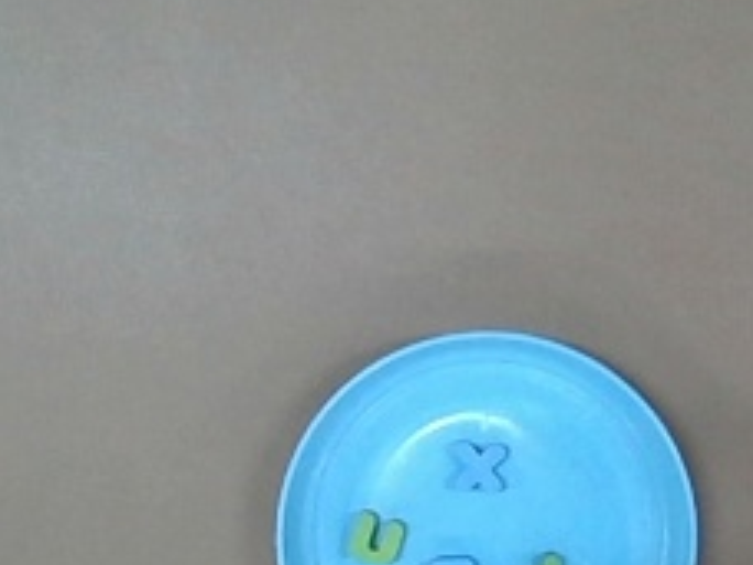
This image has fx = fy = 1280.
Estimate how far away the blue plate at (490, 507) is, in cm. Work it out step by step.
Actual span: about 19.9 cm
Opposite edges: (279, 536), (695, 536)
Apparent span = 695 - 279 = 416 px
Depth = focal length * actual span / apparent span = 1280 * 19.9 / 416 = 61.2 cm
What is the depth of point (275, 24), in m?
0.60
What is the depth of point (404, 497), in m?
0.62
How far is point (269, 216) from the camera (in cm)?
61.1
